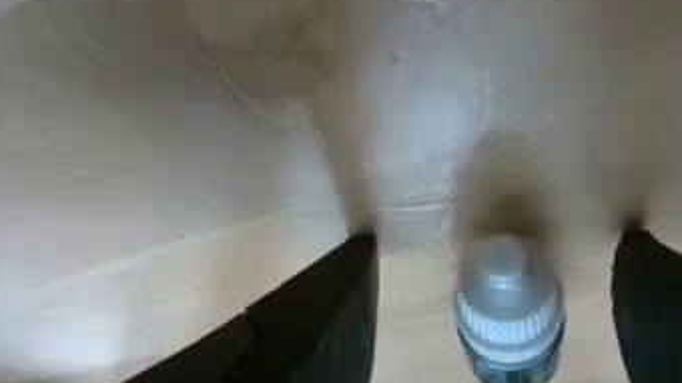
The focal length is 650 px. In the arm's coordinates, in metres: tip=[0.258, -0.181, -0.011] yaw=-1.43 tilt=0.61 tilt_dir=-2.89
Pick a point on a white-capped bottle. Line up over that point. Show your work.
White-capped bottle: pixel (512, 319)
Spot straight below the gripper: (474, 259)
Offset right in the image: about 0.004 m
Offset up in the image: about 0.002 m
Image right, in the arm's axes = (cos(yaw), sin(yaw)) = (cos(-1.43), sin(-1.43)) = (0.140, -0.990)
Image up, in the arm's axes = (-sin(yaw), cos(yaw)) = (0.990, 0.140)
Move = offset right * image right + offset up * image up = 0.004 * (0.140, -0.990) + 0.002 * (0.990, 0.140) = (0.003, -0.004) m
New position = tip + move = (0.258, -0.181) + (0.003, -0.004) = (0.261, -0.185) m
Distance to move = sqrt(0.003^2 + (-0.004)^2) = 0.005 m
Lined up already (within 0.02 m)? 0.005 < 0.02, so yes
